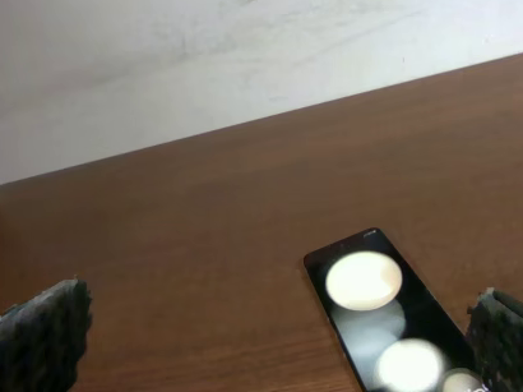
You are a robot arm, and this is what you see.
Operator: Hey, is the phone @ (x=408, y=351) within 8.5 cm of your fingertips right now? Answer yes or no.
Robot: no
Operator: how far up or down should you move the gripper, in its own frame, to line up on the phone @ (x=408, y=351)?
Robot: down 14.7 cm
